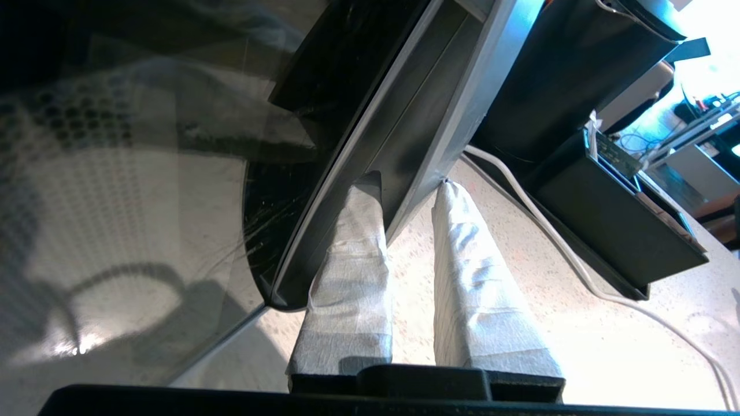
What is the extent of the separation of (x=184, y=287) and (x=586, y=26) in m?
0.39

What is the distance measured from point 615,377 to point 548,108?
11.08 inches

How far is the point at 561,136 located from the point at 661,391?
0.29 m

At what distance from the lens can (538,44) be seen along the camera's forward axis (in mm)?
361

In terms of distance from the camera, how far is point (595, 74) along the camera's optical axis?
350 mm

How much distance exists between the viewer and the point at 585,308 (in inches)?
15.76

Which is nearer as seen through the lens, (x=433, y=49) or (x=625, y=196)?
(x=433, y=49)

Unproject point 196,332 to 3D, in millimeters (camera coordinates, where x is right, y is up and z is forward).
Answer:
(-111, -78, 236)

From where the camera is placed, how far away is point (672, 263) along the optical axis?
0.39m

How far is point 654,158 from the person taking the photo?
1.87 m

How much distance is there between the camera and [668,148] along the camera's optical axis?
183.5 cm

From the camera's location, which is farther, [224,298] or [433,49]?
[224,298]

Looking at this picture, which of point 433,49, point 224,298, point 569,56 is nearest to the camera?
point 433,49

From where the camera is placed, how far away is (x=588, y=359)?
36.6cm

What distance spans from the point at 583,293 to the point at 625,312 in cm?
6.2

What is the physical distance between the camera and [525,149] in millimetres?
433

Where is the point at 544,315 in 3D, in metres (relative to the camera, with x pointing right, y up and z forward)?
(0.175, -0.107, 0.374)

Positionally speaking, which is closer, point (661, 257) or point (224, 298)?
point (224, 298)

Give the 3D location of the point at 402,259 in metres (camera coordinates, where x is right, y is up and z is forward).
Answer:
(0.028, -0.044, 0.330)

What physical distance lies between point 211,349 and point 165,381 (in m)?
0.03

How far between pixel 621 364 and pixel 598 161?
0.21m

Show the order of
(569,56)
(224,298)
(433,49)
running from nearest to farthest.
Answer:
(433,49), (224,298), (569,56)

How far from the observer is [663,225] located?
370 mm
